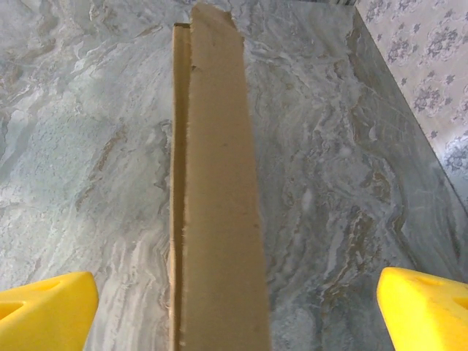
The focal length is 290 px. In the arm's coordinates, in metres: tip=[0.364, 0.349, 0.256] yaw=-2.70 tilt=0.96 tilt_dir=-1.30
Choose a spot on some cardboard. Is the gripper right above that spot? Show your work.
Cardboard: at (218, 284)
Where the gripper would land: (209, 301)
Gap right in the image ≈ 0.005 m
Gap up in the image ≈ 0.009 m
Image right, in the arm's axes = (cos(yaw), sin(yaw)) = (cos(-2.70), sin(-2.70)) = (-0.904, -0.427)
Image up, in the arm's axes = (-sin(yaw), cos(yaw)) = (0.427, -0.904)
Move = gap right × image right + gap up × image up = 0.005 × (-0.904, -0.427) + 0.009 × (0.427, -0.904) = (-0.001, -0.010) m
New position = tip + move = (0.364, 0.349) + (-0.001, -0.010) = (0.363, 0.339) m
Length of the move = √((-0.001)² + (-0.010)²) = 0.010 m
Lined up (within 0.02 m)? 0.010 < 0.02, so yes
